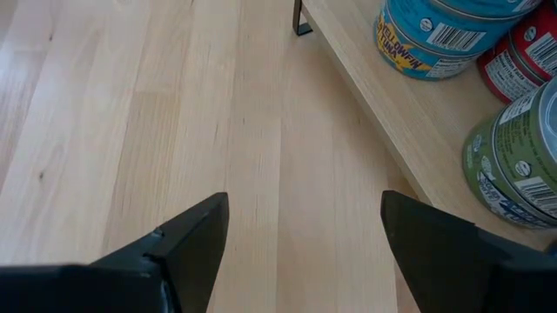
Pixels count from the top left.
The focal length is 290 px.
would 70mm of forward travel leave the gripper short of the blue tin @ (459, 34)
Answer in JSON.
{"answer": true}
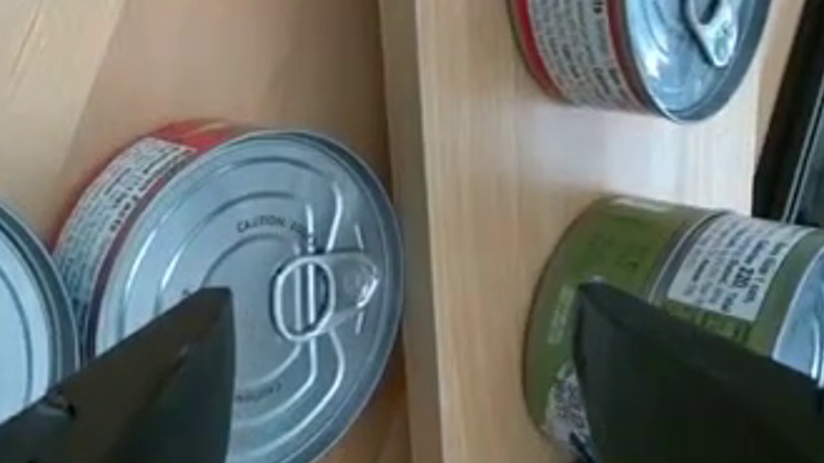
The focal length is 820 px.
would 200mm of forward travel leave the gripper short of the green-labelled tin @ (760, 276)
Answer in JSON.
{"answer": false}
